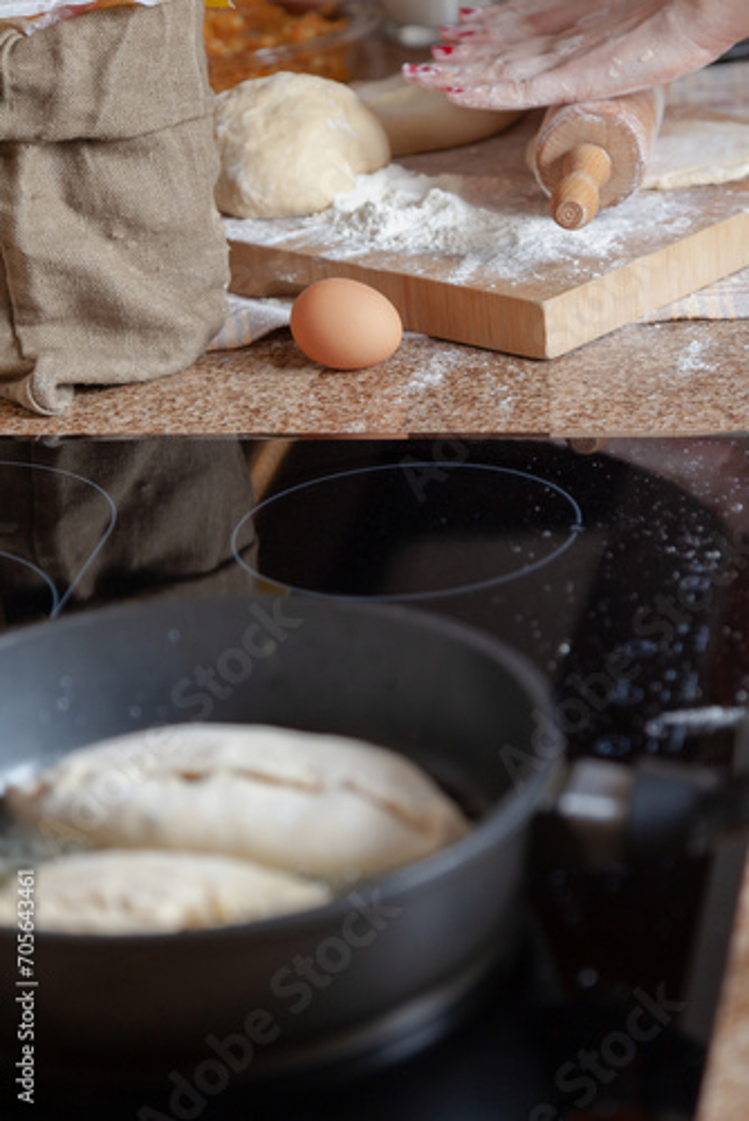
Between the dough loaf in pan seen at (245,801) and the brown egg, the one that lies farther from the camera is the brown egg.
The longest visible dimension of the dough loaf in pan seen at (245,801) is 6.3 in.
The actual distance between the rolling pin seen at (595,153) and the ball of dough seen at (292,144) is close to 7.3 in.
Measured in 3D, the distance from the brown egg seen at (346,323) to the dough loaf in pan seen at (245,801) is 16.2 in.
